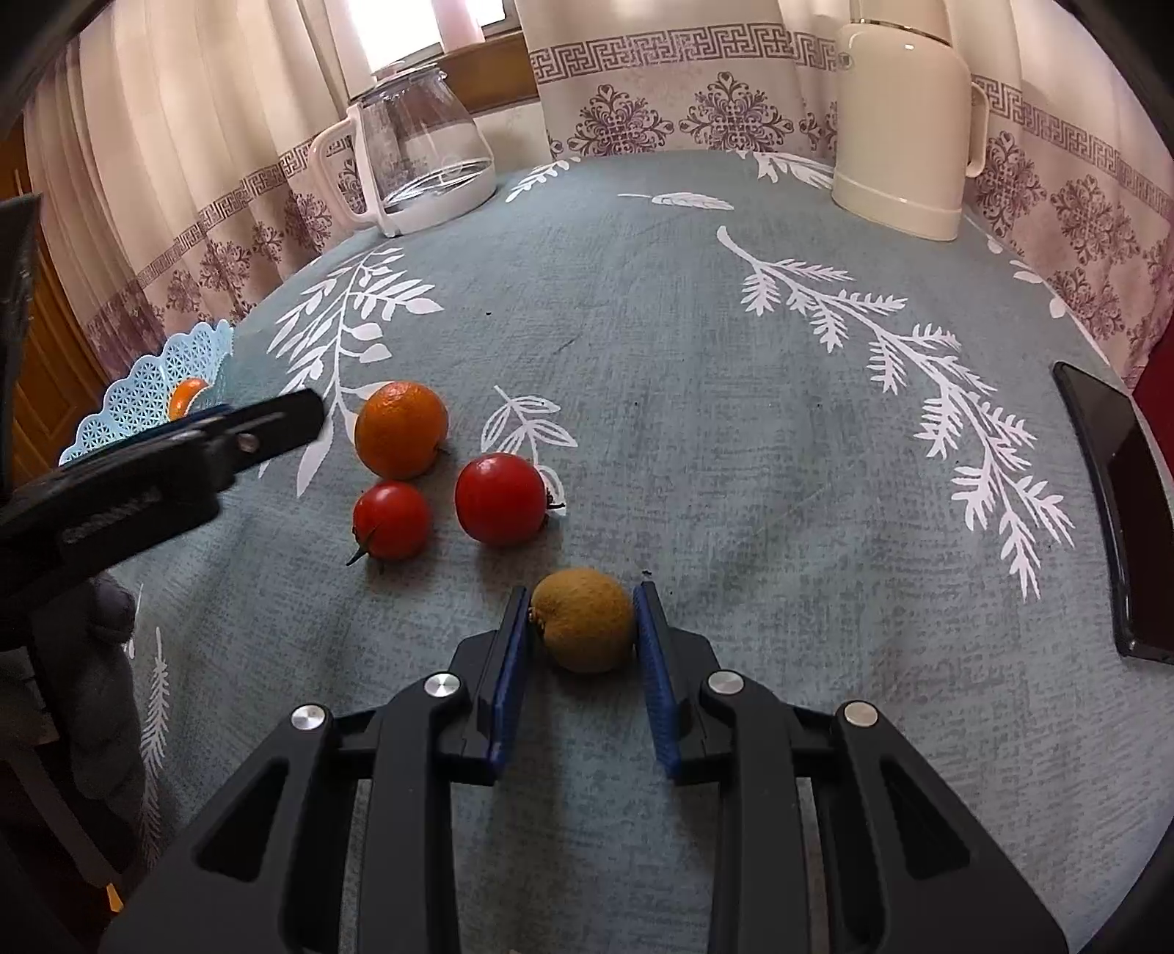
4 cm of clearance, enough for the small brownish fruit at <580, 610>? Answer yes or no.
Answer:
Yes.
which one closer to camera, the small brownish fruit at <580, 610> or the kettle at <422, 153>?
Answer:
small brownish fruit
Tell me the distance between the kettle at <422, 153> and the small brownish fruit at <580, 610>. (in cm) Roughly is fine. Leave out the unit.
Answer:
52
